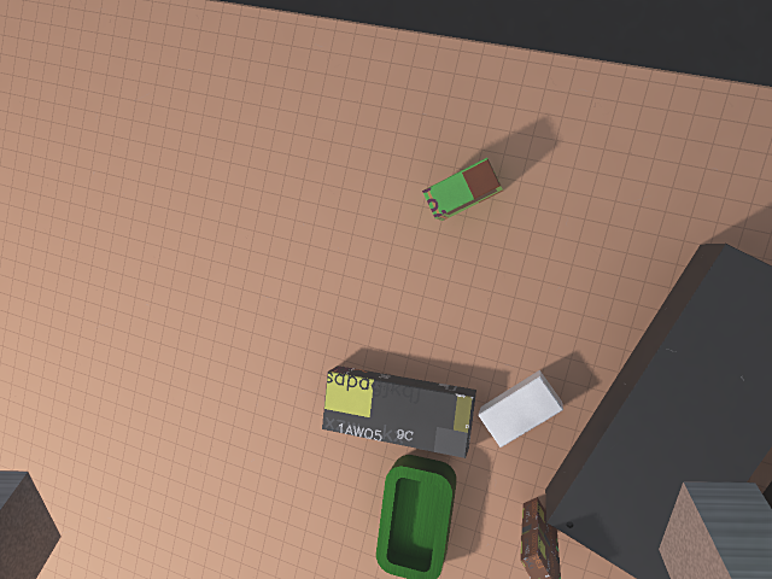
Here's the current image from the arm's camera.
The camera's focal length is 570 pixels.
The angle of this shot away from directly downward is 15 degrees.
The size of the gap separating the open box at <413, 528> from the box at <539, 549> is 5.4 centimetres.
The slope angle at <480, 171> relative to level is 0 degrees.
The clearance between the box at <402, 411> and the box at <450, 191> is 13.0 centimetres.
